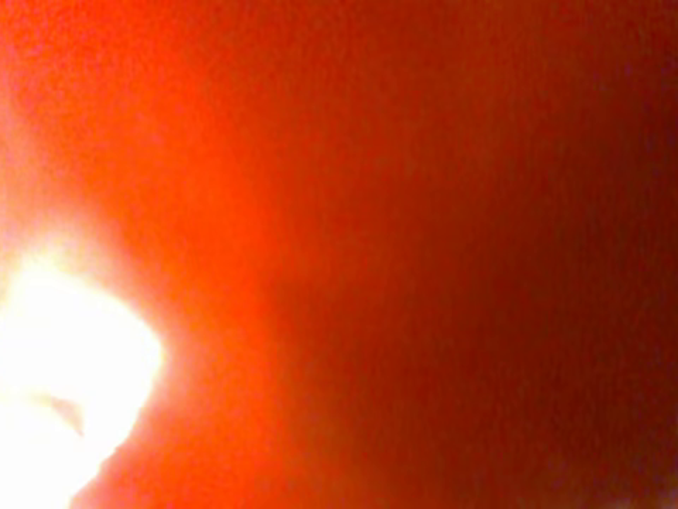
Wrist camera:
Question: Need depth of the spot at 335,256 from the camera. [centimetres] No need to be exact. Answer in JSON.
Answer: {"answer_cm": 1}

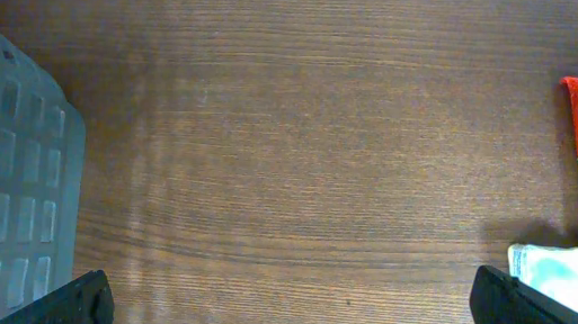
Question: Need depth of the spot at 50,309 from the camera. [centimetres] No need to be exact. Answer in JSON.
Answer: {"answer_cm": 8}

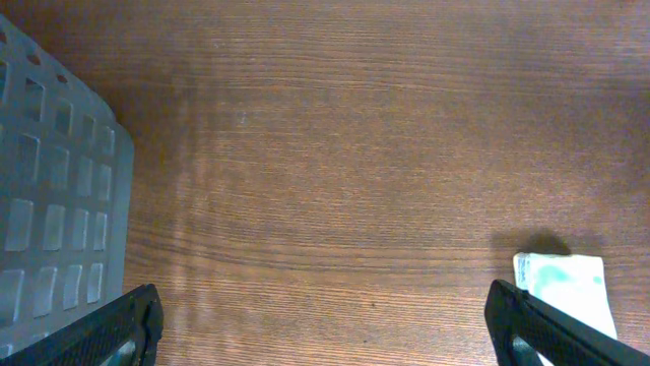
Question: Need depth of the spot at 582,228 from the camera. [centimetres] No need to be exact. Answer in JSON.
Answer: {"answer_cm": 27}

